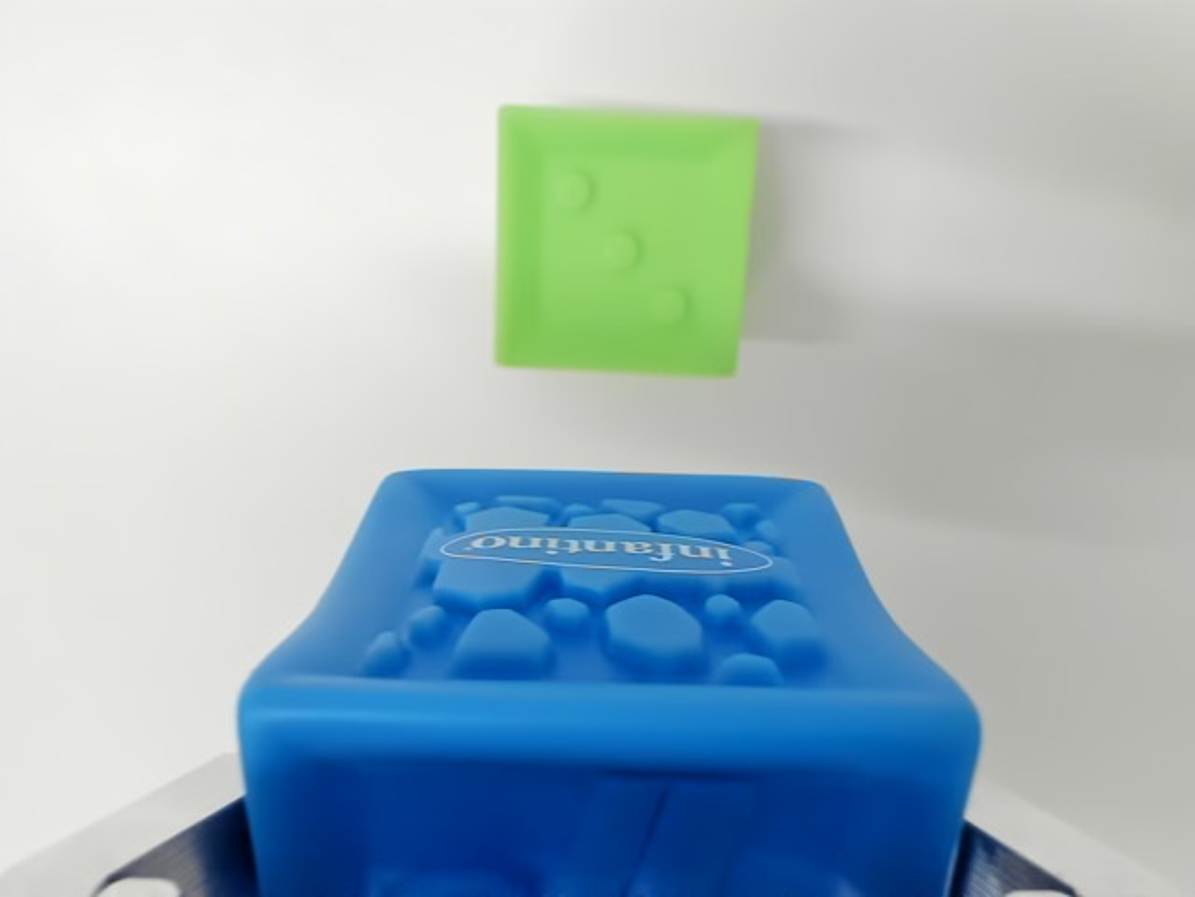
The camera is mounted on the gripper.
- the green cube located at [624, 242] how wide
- 5.4 centimetres
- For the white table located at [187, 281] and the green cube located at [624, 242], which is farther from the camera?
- The white table
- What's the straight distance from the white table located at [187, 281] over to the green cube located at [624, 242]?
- 12.6 centimetres
